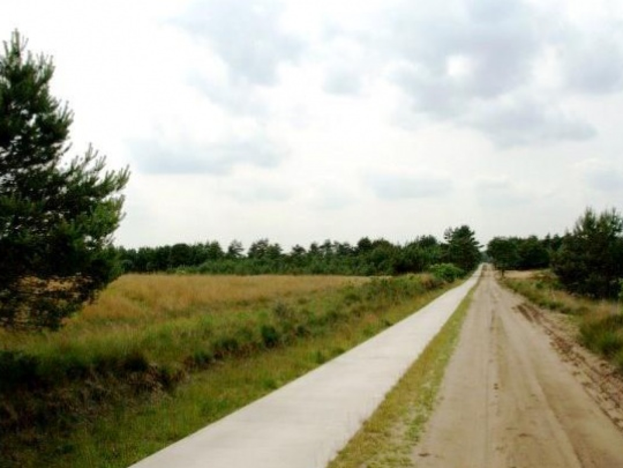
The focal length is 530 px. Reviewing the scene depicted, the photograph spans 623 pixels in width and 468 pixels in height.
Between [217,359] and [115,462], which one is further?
[217,359]

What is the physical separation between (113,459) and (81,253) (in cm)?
304

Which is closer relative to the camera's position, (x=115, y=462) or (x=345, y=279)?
(x=115, y=462)

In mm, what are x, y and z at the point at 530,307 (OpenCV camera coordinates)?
(13349, 4471, 33666)

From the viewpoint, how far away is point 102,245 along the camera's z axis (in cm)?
844

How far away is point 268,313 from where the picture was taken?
18892 mm

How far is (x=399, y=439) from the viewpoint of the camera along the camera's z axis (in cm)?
766

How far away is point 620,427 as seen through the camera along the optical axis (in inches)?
342

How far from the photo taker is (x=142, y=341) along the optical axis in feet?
38.1

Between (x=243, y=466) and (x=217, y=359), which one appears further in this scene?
(x=217, y=359)

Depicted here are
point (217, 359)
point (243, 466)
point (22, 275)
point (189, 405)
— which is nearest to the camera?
point (243, 466)

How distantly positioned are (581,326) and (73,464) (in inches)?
686

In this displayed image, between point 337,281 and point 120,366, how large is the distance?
36.4 metres

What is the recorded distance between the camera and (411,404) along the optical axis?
962cm

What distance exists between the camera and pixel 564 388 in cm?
1151

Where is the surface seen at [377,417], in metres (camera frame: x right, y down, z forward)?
(1.02, 2.90, 8.51)

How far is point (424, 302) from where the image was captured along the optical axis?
36.4 metres

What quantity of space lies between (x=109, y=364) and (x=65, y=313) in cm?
187

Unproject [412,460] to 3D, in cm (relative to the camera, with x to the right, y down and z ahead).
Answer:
(126, 285, 682)

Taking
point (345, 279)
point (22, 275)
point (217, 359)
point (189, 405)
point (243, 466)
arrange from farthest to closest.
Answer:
point (345, 279) > point (217, 359) > point (189, 405) > point (22, 275) > point (243, 466)

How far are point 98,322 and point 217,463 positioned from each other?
30.4ft

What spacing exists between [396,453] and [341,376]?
4776 millimetres

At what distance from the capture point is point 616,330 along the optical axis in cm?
1676
